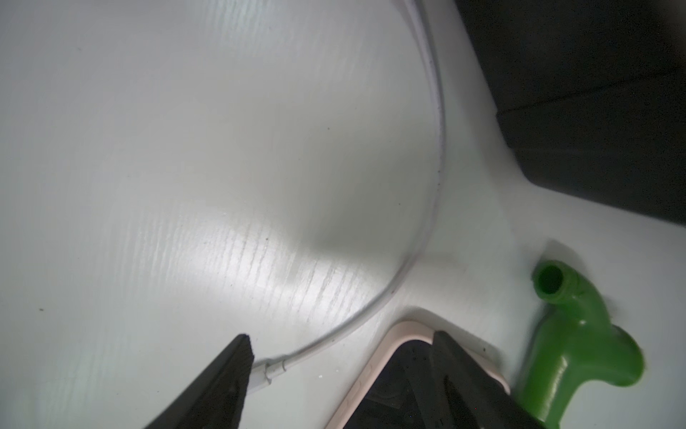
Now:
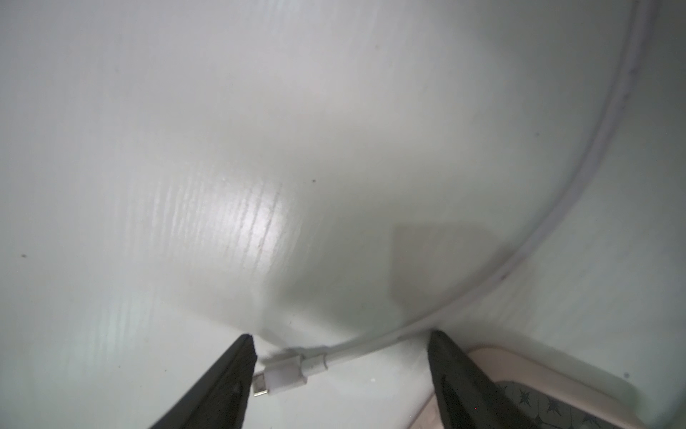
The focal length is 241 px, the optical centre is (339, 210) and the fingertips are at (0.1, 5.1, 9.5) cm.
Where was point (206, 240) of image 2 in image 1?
[192, 284]
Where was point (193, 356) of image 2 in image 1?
[182, 375]
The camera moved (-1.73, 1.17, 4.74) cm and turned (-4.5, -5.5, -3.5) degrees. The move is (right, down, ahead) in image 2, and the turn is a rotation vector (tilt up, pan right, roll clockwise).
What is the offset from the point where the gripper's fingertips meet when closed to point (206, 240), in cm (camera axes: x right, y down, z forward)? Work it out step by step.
Same point in image 1: (192, 284)
Lens distortion: small
Corrected for the turn = (192, 284) rotated by (4.5, 5.5, 3.5) degrees = (221, 253)
Disparity in x = 221 - 206 = 15 px
Pixels from centre = 221 - 339 = -118 px
Depth = (focal length × move right - pixels from centre × move ahead) / disparity = (241 × (-1.73) - (-118) × 4.74) / 15 = (-416.93 - (-559.32)) / 15 = 142.39 / 15 = 9.5 cm
Right of the camera = (x - centre x) × depth / focal length = (206 - 339) × 9.5 / 241 = -5.2 cm
Down from the camera = (y - centre y) × depth / focal length = (240 - 210) × 9.5 / 241 = 1.2 cm
From the fingertips = (right, down, depth) - fingertips = (-5.2, 1.2, 9.5) - (0.1, 5.1, 9.5) = (-5.3, -3.9, 0.0) cm
Would the fingertips close on that exact spot? no
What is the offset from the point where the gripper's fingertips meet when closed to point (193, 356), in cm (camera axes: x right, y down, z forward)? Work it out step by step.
Same point in image 1: (182, 375)
Lens distortion: small, but non-square pixels can throw off triangulation
Depth ≈ 11.0 cm
Right of the camera ≈ -6.7 cm
Down from the camera ≈ 6.2 cm
From the fingertips = (right, down, depth) - fingertips = (-6.7, 6.2, 11.0) - (0.1, 5.1, 9.5) = (-6.8, 1.1, 1.5) cm
Would the fingertips close on that exact spot? no
